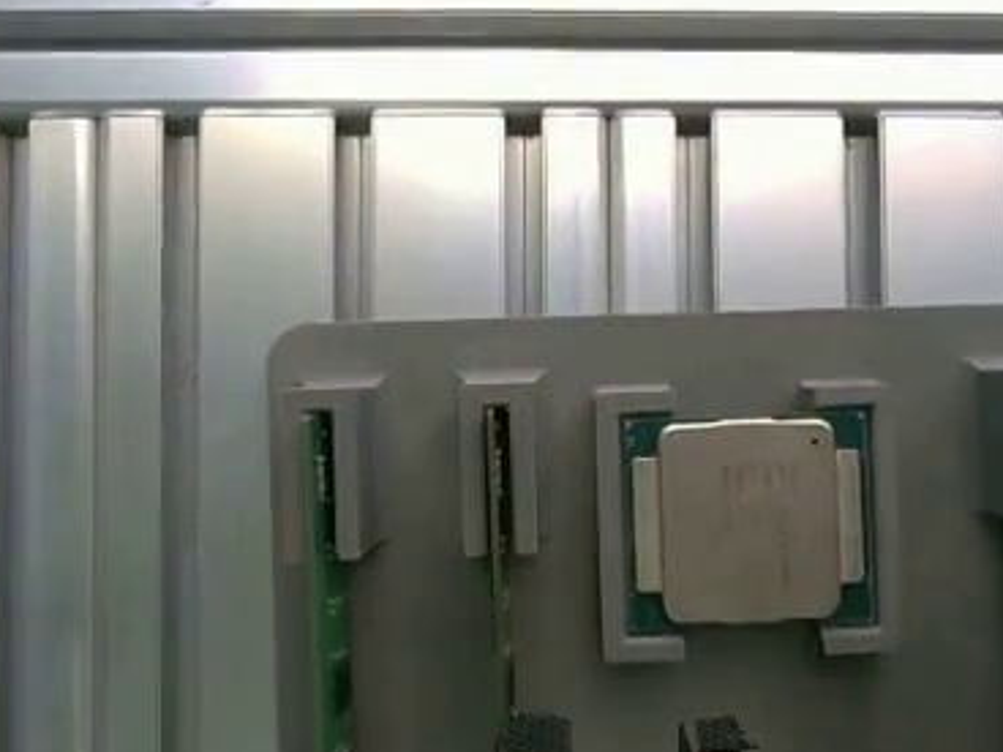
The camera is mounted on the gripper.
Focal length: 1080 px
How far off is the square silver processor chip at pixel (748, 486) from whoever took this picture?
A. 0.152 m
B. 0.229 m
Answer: B
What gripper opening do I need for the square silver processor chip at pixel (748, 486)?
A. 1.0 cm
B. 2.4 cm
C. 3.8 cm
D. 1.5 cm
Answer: C
